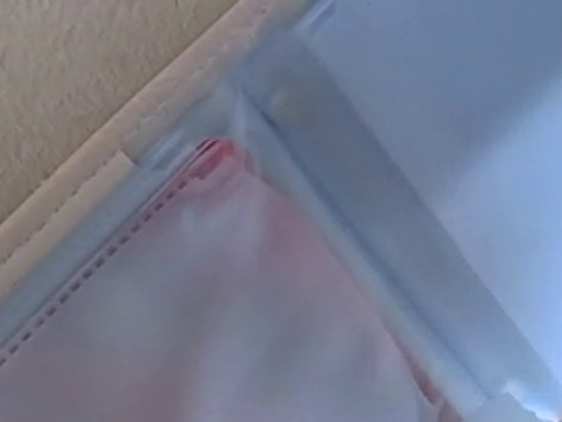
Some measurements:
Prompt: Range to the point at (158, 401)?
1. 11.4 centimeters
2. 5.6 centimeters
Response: 1. 11.4 centimeters

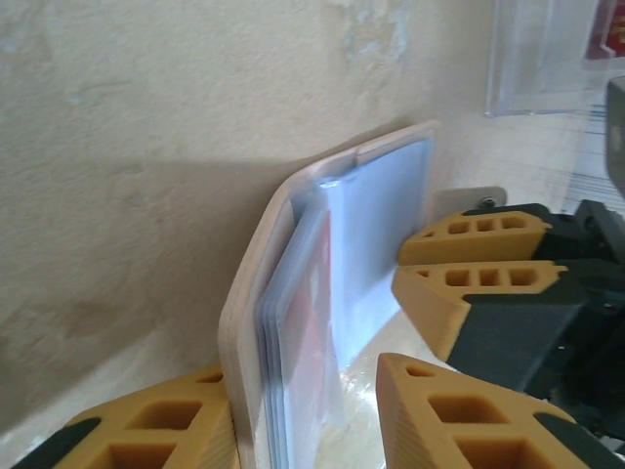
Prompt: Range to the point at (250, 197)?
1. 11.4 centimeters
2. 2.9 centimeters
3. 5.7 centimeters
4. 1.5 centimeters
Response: 1. 11.4 centimeters

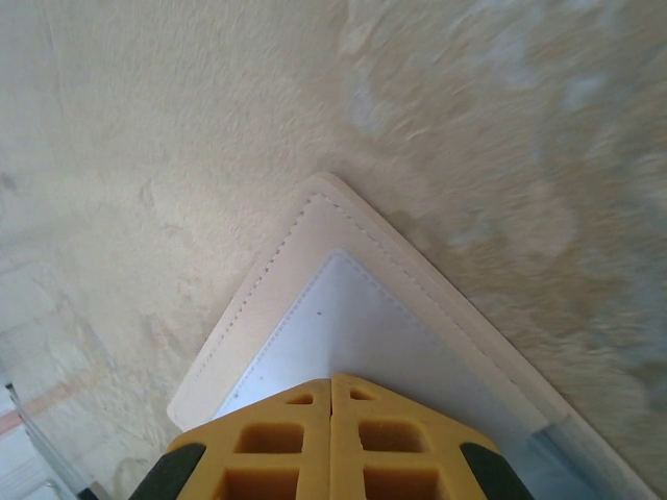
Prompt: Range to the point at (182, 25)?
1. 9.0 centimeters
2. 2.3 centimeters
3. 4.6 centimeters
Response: 1. 9.0 centimeters

